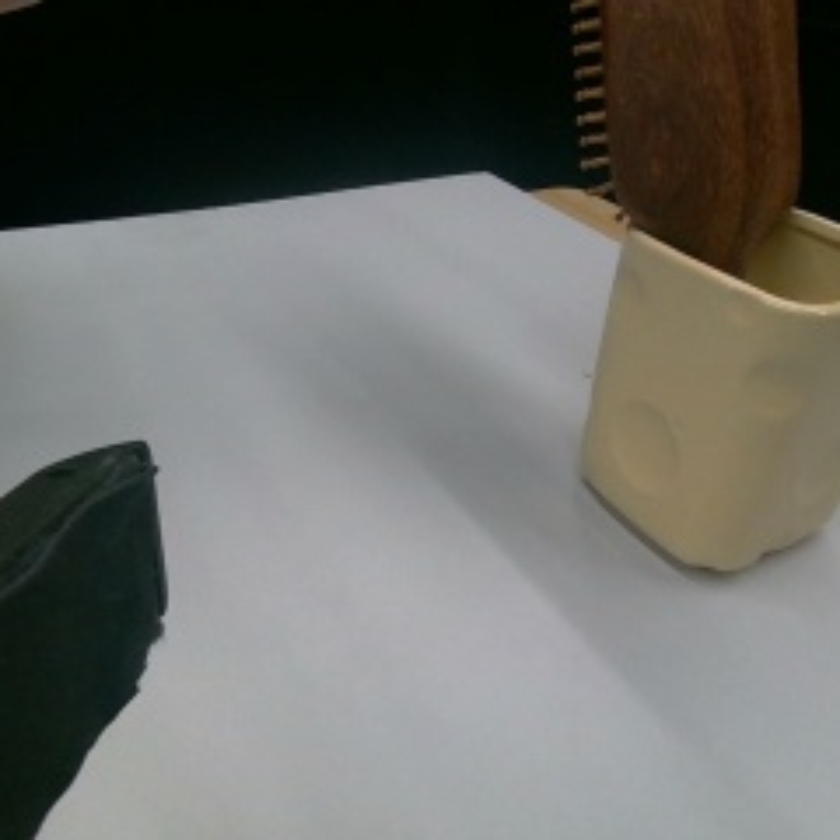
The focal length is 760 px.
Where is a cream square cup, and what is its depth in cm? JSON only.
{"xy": [747, 365], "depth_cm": 22.4}
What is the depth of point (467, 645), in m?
0.243
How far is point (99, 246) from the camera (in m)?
0.475
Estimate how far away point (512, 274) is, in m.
0.487
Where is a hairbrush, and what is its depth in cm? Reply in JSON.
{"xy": [684, 61], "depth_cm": 23.3}
